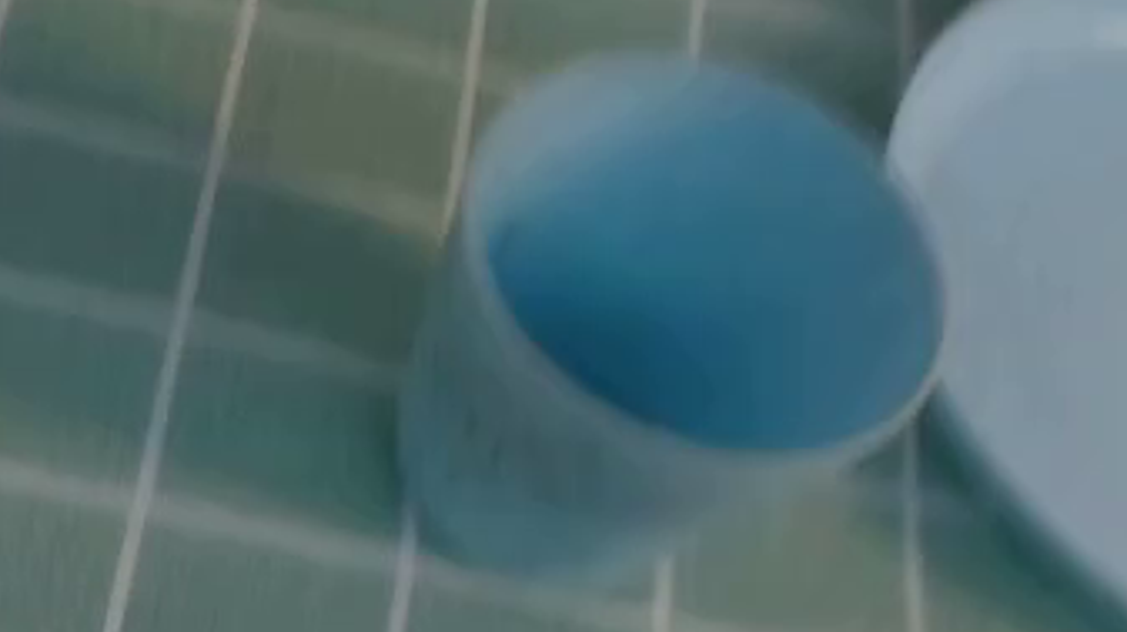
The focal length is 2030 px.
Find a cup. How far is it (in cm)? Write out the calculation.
Position in the image: (677, 316)
Opposite edges: (400, 415), (886, 177)
Span in the image = sqrt((886 - 400)^2 + (415 - 177)^2) = 541 px
Physical span ≈ 9.5 cm
Depth = focal length * physical span / span in the image = 2030 * 9.5 / 541 = 35.6 cm
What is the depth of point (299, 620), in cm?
36.7
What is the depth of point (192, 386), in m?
0.39
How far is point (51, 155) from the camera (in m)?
0.41
